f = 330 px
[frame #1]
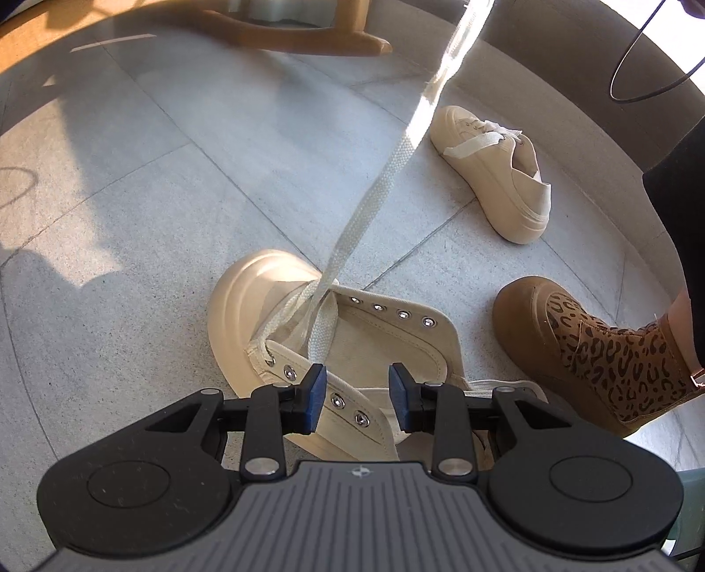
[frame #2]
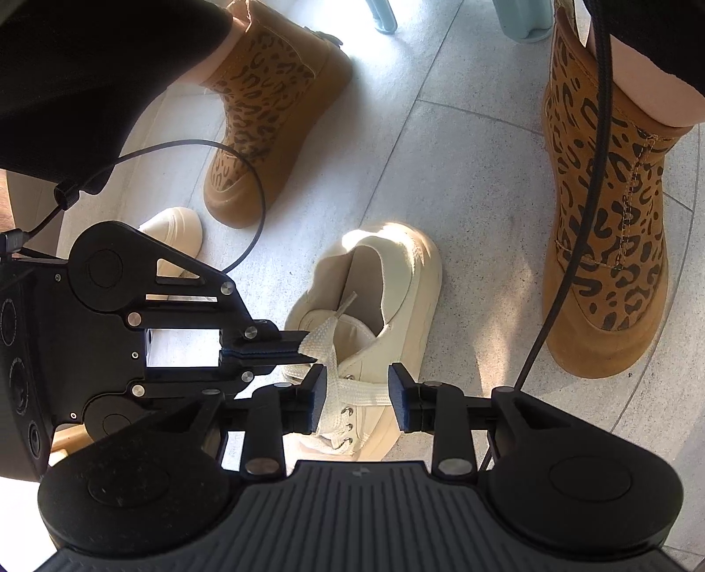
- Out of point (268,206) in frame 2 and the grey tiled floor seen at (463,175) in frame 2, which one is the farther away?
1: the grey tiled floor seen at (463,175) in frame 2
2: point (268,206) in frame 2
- 2: point (268,206) in frame 2
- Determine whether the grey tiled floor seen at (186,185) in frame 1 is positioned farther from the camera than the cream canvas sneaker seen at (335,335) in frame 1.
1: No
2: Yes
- 2: Yes
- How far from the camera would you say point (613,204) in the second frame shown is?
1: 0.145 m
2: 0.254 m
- 1: 0.145 m
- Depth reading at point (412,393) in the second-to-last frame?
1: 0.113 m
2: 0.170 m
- 1: 0.113 m
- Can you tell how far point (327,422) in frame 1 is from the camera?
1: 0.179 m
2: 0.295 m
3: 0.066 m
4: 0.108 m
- 1: 0.179 m
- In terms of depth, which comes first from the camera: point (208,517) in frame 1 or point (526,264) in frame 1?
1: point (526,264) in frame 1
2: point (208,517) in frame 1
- 2: point (208,517) in frame 1
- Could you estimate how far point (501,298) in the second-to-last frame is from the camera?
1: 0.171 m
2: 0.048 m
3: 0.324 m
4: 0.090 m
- 3: 0.324 m
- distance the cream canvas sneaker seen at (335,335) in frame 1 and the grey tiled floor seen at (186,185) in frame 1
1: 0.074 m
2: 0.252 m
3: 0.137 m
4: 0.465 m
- 2: 0.252 m
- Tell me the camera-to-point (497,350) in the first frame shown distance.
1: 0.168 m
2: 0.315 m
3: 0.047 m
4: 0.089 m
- 2: 0.315 m
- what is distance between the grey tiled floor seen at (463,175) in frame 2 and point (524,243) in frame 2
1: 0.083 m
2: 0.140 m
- 1: 0.083 m
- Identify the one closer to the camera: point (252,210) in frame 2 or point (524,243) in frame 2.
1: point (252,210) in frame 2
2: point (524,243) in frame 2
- 2: point (524,243) in frame 2
